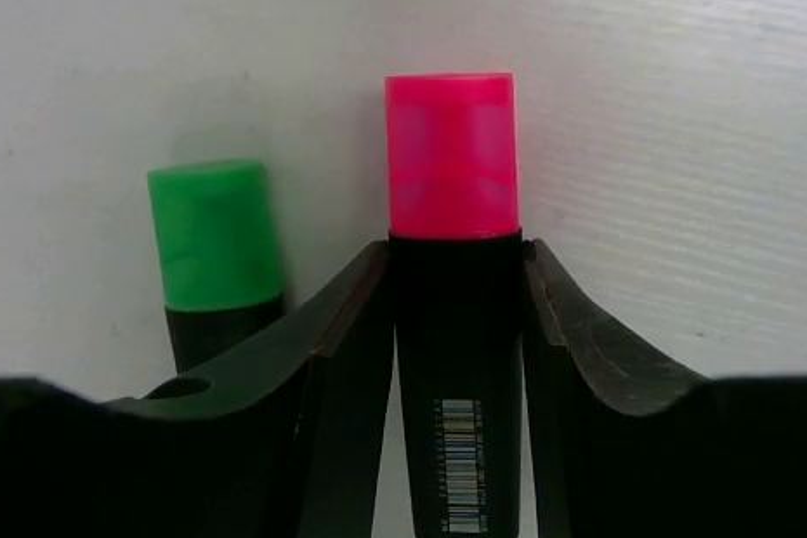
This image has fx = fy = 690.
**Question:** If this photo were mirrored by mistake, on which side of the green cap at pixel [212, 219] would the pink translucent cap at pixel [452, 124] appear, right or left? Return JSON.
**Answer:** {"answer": "left"}

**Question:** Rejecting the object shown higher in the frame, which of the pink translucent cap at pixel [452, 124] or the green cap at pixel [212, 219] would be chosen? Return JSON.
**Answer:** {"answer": "the green cap"}

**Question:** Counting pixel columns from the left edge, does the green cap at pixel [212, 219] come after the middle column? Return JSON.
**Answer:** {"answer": "no"}

